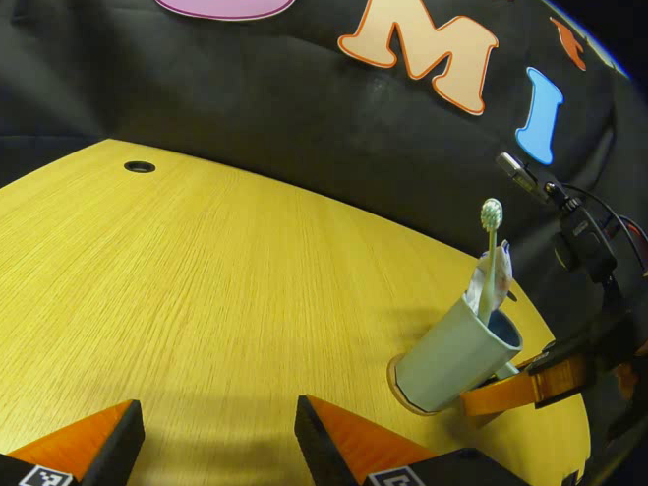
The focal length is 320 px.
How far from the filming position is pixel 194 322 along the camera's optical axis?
0.735ft

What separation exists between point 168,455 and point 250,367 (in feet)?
0.323

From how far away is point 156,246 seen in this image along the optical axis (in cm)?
28.4

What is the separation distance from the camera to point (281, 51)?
0.461 metres

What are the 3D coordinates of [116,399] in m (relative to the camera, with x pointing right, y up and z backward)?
(-0.118, -0.108, -0.136)

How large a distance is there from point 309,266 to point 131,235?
0.695 feet

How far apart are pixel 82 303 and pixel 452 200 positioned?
74.1cm

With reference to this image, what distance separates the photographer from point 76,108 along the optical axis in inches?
15.74

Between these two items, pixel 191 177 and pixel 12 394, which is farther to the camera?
pixel 191 177

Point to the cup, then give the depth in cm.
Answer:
[455, 355], 22.8 cm

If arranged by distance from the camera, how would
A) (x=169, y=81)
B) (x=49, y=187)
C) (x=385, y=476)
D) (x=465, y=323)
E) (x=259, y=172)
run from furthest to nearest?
(x=259, y=172) → (x=169, y=81) → (x=49, y=187) → (x=465, y=323) → (x=385, y=476)

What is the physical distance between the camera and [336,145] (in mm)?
590

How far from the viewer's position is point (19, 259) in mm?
175

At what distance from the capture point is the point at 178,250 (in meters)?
0.294

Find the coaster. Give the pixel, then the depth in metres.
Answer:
(396, 390), 0.260 metres

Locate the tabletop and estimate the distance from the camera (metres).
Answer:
[146, 306], 0.213 metres

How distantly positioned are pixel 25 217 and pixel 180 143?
1.196ft

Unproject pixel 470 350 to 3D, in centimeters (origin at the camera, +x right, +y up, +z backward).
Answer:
(12.4, -8.9, -21.9)

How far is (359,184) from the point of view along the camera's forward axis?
0.649 m

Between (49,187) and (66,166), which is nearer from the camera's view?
(49,187)
